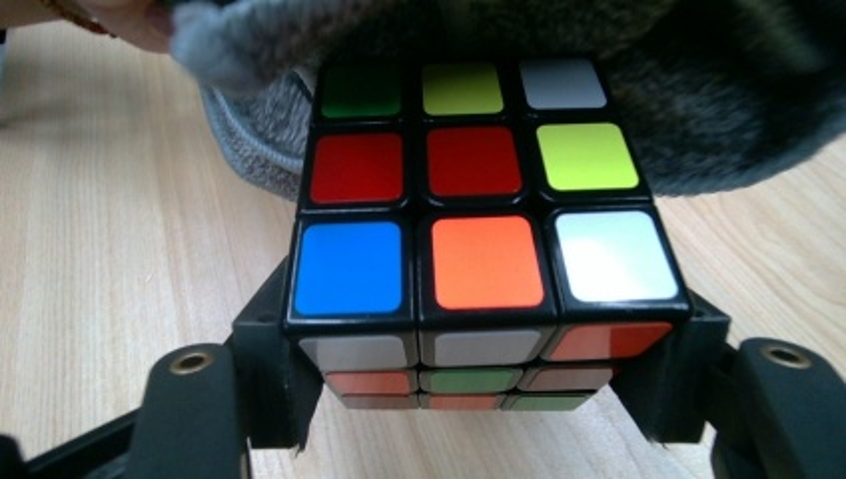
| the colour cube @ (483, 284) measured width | 6.1 cm |
